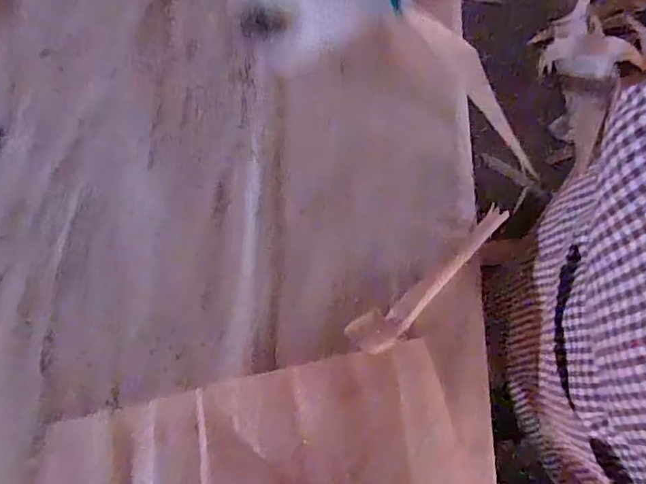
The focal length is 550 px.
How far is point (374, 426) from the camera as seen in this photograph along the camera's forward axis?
47.3 centimetres

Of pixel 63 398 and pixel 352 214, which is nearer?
pixel 63 398

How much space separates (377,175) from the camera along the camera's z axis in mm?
588

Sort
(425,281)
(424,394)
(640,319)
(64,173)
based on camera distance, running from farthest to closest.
(64,173) → (425,281) → (424,394) → (640,319)

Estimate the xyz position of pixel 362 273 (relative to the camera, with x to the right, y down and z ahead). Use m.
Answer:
(0.039, 0.031, 0.539)

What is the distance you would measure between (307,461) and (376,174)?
297mm

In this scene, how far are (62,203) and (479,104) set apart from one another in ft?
1.522

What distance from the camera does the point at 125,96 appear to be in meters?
0.623

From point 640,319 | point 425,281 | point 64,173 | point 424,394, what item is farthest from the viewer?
point 64,173

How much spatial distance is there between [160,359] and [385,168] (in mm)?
300

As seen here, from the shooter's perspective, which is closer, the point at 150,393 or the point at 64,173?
the point at 150,393

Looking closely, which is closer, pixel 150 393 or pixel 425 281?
pixel 150 393

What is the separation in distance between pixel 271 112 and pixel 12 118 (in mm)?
293

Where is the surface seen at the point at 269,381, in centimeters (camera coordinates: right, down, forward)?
(-4.6, 11.9, 46.9)

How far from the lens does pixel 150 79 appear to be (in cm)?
63.4

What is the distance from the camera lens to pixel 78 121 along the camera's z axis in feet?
2.012

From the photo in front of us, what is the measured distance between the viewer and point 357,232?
0.563m

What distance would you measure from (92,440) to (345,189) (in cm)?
33.4

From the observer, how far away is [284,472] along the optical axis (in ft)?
1.496

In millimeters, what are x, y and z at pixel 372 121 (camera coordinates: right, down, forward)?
(54, -133, 600)

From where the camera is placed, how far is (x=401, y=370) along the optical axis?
0.484 metres

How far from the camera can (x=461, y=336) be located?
532 millimetres

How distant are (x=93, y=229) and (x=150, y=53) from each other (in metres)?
0.228
